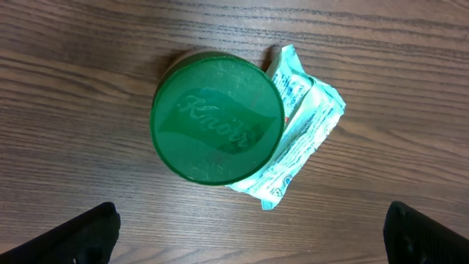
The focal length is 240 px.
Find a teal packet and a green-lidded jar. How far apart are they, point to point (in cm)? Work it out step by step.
Teal packet: at (300, 125), depth ~ 18.1 cm
Green-lidded jar: at (218, 116), depth ~ 11.3 cm
Offset across the image ~ 5.8 cm
Depth offset = 18.1 - 11.3 = 6.8 cm
Straight-line distance = sqrt(offset across the image**2 + depth offset**2) = sqrt(5.8**2 + 6.8**2) = 8.9 cm
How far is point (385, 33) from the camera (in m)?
0.206
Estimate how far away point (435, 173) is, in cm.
27.9
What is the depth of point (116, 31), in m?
0.165
